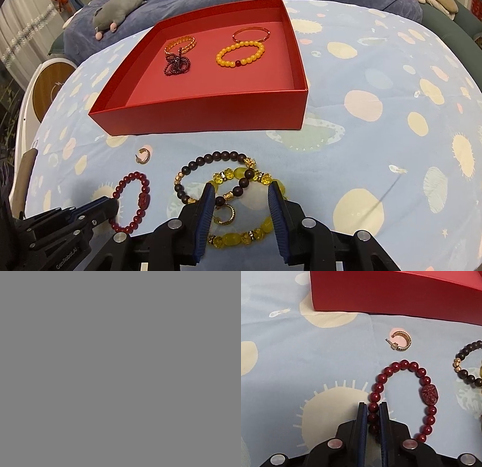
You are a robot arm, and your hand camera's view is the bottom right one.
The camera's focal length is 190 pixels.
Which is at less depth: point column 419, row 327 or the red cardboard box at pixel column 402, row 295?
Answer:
the red cardboard box at pixel column 402, row 295
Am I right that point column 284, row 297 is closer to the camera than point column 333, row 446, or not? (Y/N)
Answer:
N
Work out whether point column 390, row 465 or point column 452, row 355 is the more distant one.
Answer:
point column 452, row 355
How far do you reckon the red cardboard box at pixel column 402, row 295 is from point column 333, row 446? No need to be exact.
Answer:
approx. 12 cm
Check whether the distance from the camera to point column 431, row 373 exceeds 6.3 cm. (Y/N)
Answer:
Y
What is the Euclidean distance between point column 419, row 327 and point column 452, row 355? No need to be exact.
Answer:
approx. 4 cm
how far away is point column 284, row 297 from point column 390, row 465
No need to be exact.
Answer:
approx. 17 cm
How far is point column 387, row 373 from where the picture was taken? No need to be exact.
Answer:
approx. 14 cm
